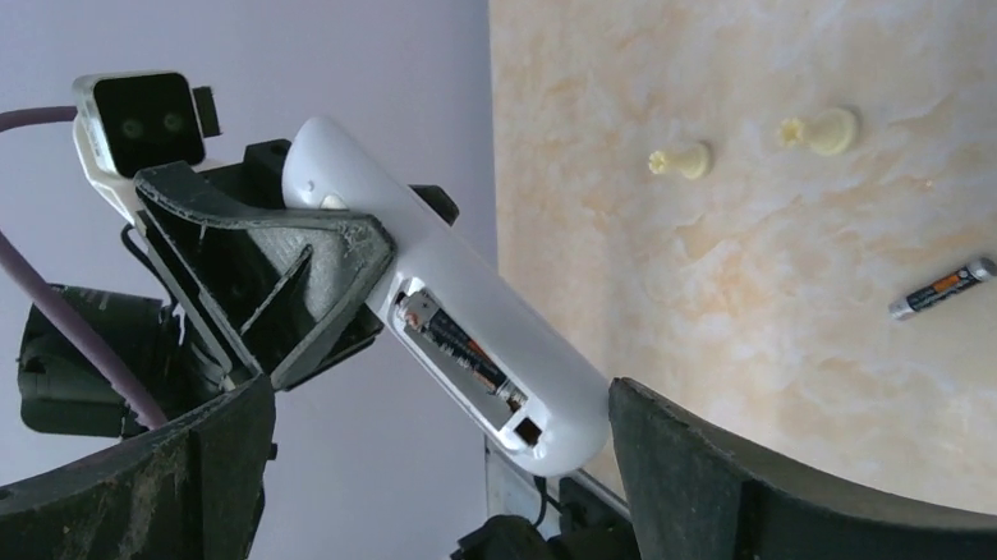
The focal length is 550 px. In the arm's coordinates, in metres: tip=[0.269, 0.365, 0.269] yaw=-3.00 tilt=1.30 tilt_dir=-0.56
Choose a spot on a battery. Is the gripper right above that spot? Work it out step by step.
Battery: at (911, 301)
Where the gripper would land: (510, 378)
Error right in the image ≈ -0.027 m (measured in the arm's xy plane; from this camera angle, the point appears right of the landing spot)
Error up in the image ≈ 0.004 m
Image right, in the arm's axes = (cos(yaw), sin(yaw)) = (cos(-3.00), sin(-3.00)) = (-0.990, -0.141)
Image up, in the arm's axes = (-sin(yaw), cos(yaw)) = (0.141, -0.990)
Move = error right × image right + error up × image up = -0.027 × (-0.990, -0.141) + 0.004 × (0.141, -0.990) = (0.027, 0.000) m
New position = tip + move = (0.269, 0.365) + (0.027, 0.000) = (0.296, 0.365) m
Distance to move = √(0.027² + 0.000²) = 0.027 m
Lined up (within 0.02 m)? 0.027 ≥ 0.02, so no
